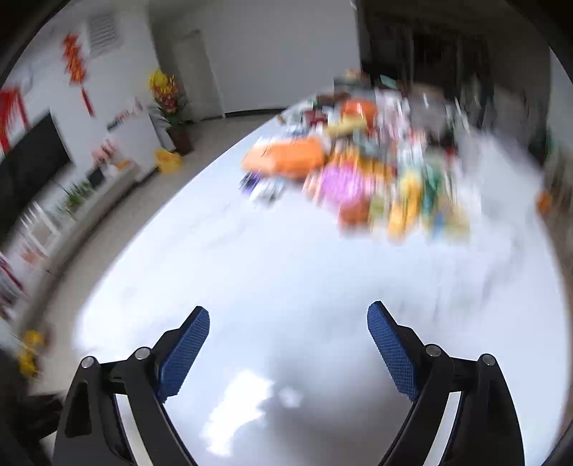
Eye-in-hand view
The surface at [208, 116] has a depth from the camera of 343 cm.
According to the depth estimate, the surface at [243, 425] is 15 cm from the camera.
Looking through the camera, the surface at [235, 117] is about 333 cm away.
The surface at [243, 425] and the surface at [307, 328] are 12 cm apart.
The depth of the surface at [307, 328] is 21 cm.
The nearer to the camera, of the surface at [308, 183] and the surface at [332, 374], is the surface at [332, 374].
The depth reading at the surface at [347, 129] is 37 cm.
